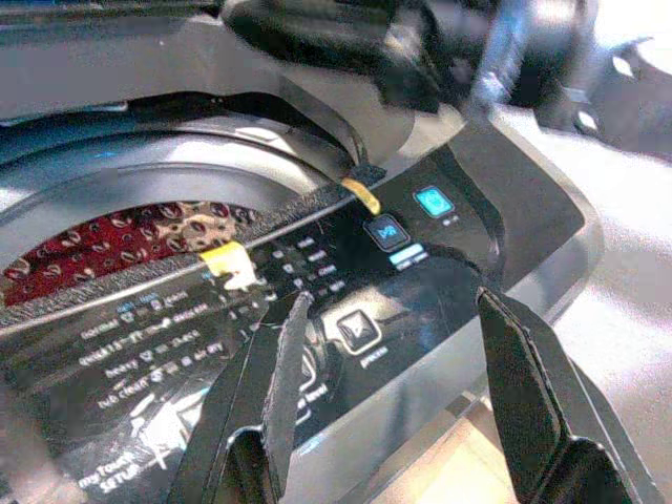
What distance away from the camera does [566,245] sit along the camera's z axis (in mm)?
259

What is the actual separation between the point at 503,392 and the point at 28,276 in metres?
0.505

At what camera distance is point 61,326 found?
150mm

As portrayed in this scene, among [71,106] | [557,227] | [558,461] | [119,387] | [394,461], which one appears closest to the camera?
[558,461]

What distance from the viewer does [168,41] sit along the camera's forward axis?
38.6 centimetres

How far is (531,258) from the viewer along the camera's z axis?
243 mm

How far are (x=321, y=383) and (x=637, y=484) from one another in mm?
114

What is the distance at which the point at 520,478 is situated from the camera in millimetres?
78

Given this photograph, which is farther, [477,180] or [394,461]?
[477,180]

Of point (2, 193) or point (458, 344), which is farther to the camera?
point (2, 193)

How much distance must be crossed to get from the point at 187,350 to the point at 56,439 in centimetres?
4.6

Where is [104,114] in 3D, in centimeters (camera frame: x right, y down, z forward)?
(-23.8, -13.7, 43.0)

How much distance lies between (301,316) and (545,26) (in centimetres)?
13.2

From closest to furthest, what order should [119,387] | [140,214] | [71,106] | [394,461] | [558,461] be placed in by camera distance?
[558,461] → [119,387] → [394,461] → [71,106] → [140,214]

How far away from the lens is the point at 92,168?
1.450 ft

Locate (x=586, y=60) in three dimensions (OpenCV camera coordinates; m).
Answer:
(0.088, -0.068, 0.152)

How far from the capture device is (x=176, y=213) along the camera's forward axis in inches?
20.64

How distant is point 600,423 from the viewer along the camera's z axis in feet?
0.224

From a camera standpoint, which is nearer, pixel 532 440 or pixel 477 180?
pixel 532 440

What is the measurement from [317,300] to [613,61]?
14.1 cm

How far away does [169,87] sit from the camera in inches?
16.17

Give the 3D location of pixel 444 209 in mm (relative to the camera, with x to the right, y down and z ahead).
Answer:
(57, -22, 233)

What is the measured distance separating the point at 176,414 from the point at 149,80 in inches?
13.86
